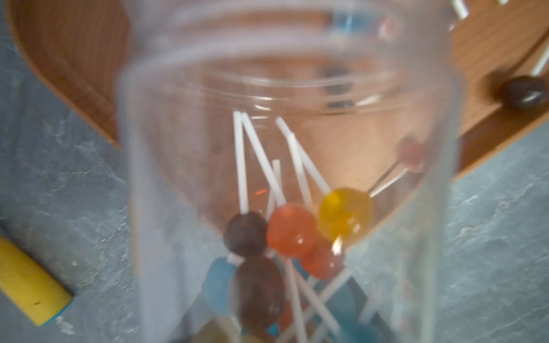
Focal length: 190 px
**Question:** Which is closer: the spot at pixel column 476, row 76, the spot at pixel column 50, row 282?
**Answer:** the spot at pixel column 476, row 76

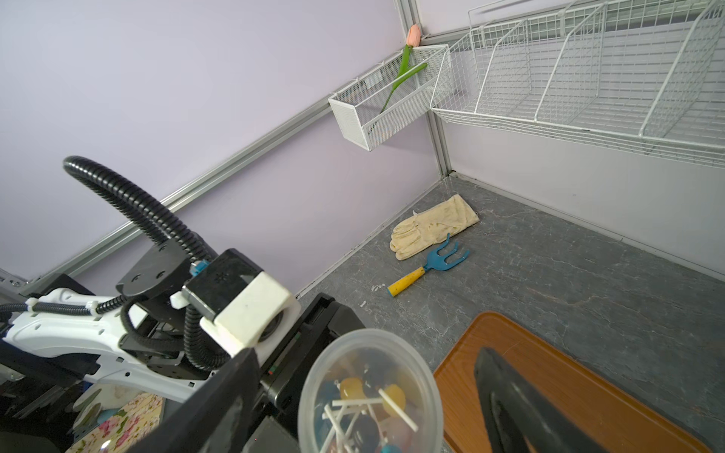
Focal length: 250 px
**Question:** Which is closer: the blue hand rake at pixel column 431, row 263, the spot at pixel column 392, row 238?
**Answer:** the blue hand rake at pixel column 431, row 263

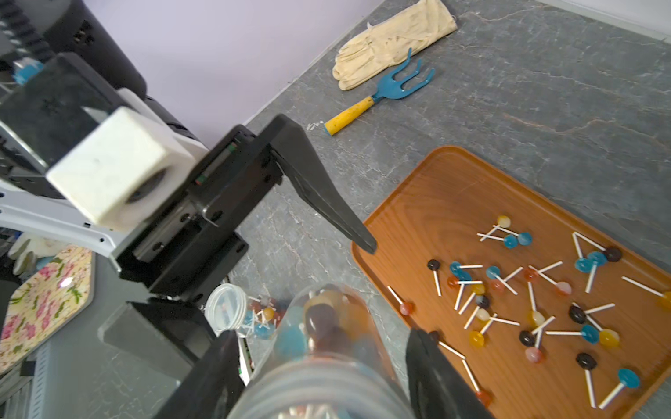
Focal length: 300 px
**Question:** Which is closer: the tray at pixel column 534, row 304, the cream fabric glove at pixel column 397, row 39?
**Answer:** the tray

